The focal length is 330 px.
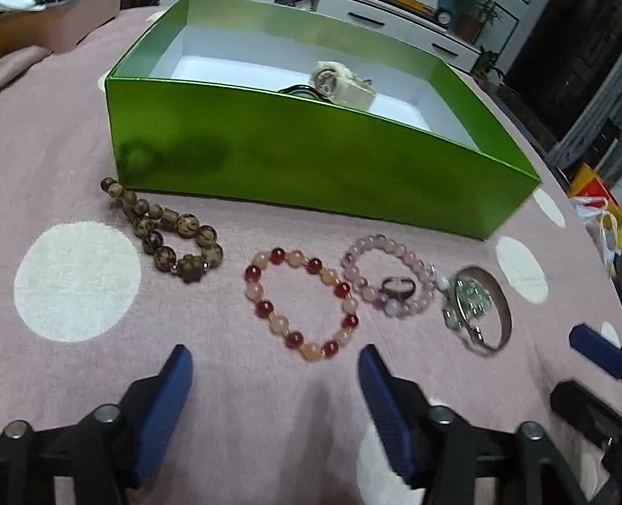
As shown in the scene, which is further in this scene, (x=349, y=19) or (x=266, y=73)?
(x=349, y=19)

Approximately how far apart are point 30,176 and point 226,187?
0.13m

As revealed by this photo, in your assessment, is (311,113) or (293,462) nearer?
(293,462)

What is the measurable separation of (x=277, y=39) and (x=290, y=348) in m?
0.29

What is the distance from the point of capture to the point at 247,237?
17.7 cm

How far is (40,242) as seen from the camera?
13.2 cm

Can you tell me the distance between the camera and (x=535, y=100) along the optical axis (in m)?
2.23

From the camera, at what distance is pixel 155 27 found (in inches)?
6.30

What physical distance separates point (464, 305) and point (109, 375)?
198 mm

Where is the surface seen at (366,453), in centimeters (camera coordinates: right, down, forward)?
(2.8, 9.2, 13.0)

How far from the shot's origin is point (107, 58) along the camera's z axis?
250mm

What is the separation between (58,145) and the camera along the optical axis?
171mm

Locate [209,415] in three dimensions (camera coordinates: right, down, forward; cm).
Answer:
(-4.1, 6.7, 12.0)

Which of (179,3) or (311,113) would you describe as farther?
(179,3)

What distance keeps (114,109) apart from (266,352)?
13.6 centimetres

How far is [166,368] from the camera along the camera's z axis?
96 millimetres

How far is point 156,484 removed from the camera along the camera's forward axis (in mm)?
96

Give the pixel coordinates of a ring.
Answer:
(398, 288)
